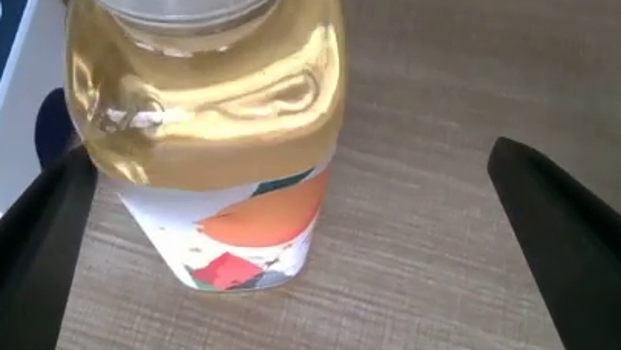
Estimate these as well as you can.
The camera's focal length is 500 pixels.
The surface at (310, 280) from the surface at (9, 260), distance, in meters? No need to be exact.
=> about 0.14 meters
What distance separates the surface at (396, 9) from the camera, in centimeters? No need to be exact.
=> about 27 centimeters
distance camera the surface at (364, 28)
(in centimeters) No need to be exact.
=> about 26 centimeters
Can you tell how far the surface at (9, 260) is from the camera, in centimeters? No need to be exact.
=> about 8 centimeters
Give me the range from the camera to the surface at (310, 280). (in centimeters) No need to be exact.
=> about 21 centimeters
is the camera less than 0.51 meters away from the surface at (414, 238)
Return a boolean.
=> true
